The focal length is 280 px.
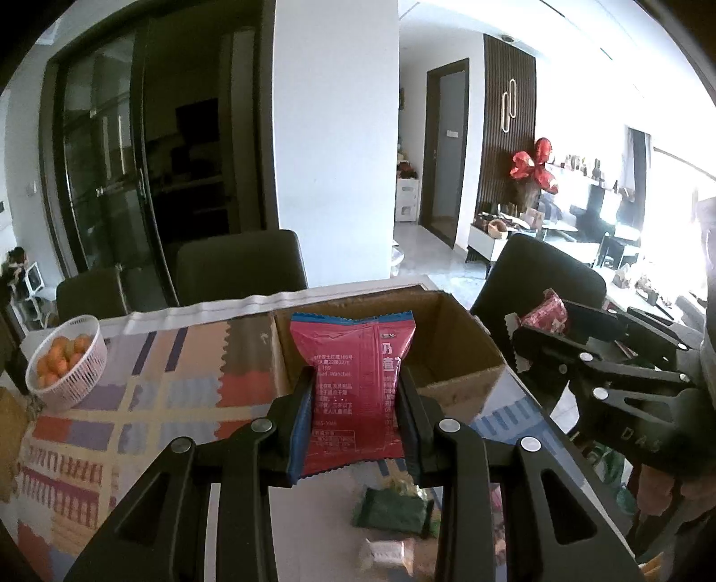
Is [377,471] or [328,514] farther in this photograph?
[377,471]

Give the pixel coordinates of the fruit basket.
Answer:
[67,363]

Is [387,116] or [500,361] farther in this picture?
[387,116]

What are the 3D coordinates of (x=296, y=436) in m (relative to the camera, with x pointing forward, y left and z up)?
(0.072, 0.017, -0.038)

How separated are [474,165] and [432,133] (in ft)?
3.689

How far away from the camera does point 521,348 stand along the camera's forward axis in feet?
0.442

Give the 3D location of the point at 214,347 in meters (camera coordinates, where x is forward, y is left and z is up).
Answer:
(0.483, 0.274, -0.083)

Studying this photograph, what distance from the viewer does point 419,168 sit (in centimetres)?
322.1

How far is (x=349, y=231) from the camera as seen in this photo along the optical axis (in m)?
1.406

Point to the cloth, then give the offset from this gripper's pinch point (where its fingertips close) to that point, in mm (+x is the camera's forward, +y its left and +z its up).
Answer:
[148, 390], offset (245, 371, -119)

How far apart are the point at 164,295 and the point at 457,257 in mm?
2611

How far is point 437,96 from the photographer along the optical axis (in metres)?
2.563

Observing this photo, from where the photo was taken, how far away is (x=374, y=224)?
1415 mm

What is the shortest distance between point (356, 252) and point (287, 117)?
796mm

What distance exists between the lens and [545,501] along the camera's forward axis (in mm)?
40

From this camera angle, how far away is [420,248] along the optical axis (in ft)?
9.296

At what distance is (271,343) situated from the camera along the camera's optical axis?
0.274 metres

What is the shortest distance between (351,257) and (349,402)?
4.674 ft
